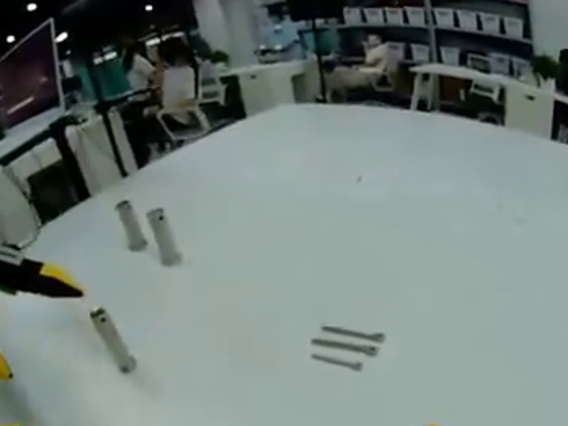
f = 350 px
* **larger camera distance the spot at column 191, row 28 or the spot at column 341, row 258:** the spot at column 191, row 28
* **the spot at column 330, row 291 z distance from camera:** 31 cm
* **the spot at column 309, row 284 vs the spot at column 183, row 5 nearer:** the spot at column 309, row 284
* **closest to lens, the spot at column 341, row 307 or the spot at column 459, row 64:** the spot at column 341, row 307
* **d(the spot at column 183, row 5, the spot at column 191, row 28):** 48 cm
